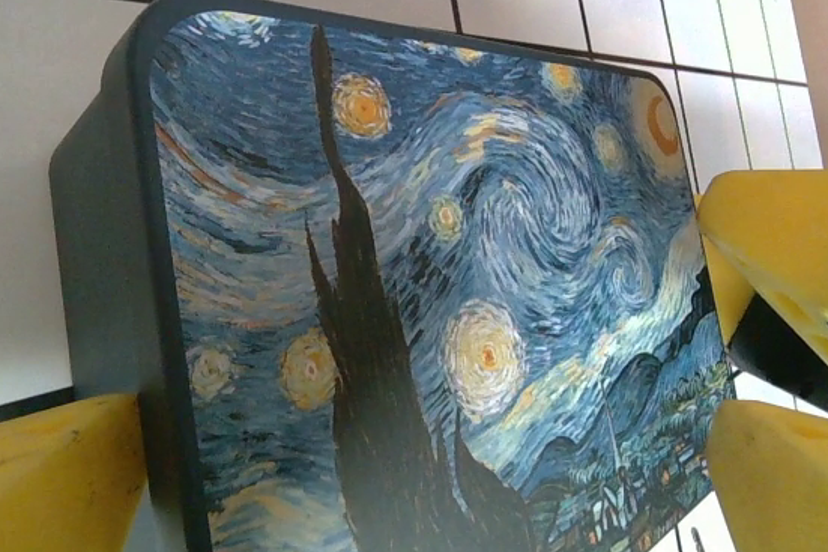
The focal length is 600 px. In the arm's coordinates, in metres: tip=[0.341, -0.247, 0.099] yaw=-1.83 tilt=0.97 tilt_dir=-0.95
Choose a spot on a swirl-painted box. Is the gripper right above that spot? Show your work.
Swirl-painted box: at (385, 263)
Spot straight below the gripper: (386, 421)
Offset right in the picture: about -0.001 m
Offset up in the picture: about 0.027 m
Picture right, in the arm's axes = (cos(yaw), sin(yaw)) = (cos(-1.83), sin(-1.83)) = (-0.256, -0.967)
Picture up, in the arm's axes = (-sin(yaw), cos(yaw)) = (0.967, -0.256)
Move = offset right * picture right + offset up * picture up = -0.001 * (-0.256, -0.967) + 0.027 * (0.967, -0.256) = (0.026, -0.006) m
New position = tip + move = (0.341, -0.247) + (0.026, -0.006) = (0.367, -0.253) m
Length of the move = sqrt(0.026^2 + (-0.006)^2) = 0.027 m
Lined up (within 0.02 m)? 0.027 >= 0.02, so no
